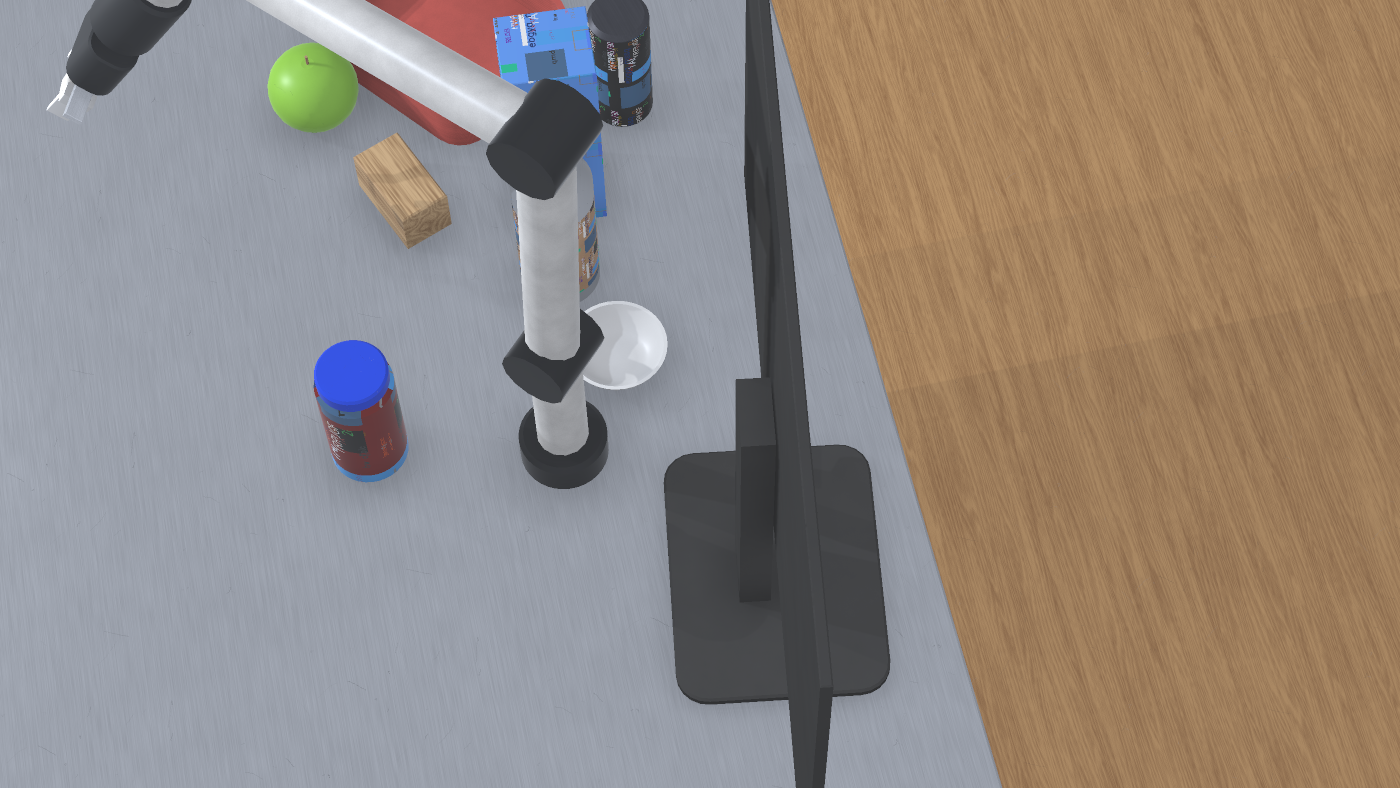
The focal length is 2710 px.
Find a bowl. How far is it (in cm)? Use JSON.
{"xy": [625, 346], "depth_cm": 228.5}
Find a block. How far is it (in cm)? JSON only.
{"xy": [402, 190], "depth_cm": 231.1}
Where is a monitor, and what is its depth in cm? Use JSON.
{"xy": [779, 491], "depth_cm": 195.1}
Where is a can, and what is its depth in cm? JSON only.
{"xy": [622, 60], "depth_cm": 230.4}
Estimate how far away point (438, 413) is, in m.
2.261
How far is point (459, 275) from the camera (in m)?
2.325
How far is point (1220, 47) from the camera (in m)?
3.425
